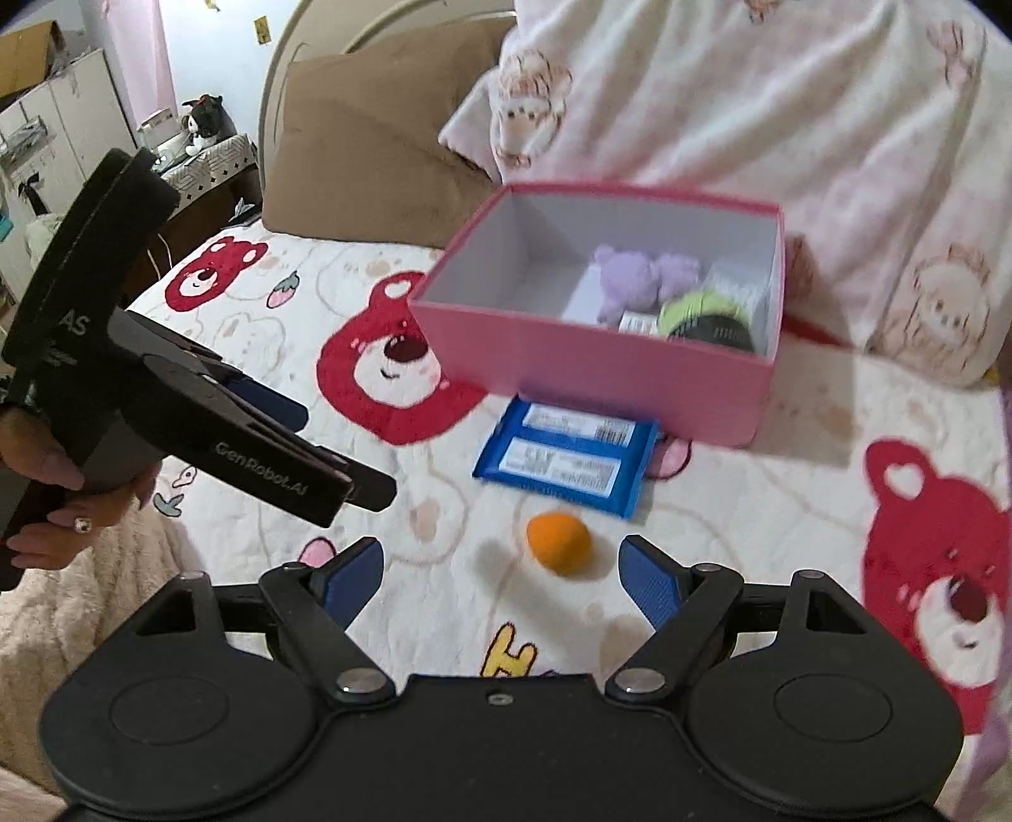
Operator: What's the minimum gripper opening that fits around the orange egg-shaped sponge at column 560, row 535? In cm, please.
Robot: Width-wise, the orange egg-shaped sponge at column 560, row 535 comes in at 4.6 cm.
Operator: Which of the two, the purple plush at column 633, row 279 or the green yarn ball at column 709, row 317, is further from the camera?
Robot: Looking at the purple plush at column 633, row 279 and the green yarn ball at column 709, row 317, the one further back is the purple plush.
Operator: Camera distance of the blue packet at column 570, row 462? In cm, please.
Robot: From the viewpoint of this photo, the blue packet at column 570, row 462 is 34.4 cm away.
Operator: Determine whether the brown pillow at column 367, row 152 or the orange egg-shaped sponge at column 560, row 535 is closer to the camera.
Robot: Depth-wise, of the brown pillow at column 367, row 152 and the orange egg-shaped sponge at column 560, row 535, the nearer is the orange egg-shaped sponge.
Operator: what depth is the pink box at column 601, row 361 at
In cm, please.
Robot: In camera coordinates, the pink box at column 601, row 361 has a depth of 31.8 cm.
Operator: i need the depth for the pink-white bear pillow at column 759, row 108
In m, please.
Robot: The depth of the pink-white bear pillow at column 759, row 108 is 0.291 m.
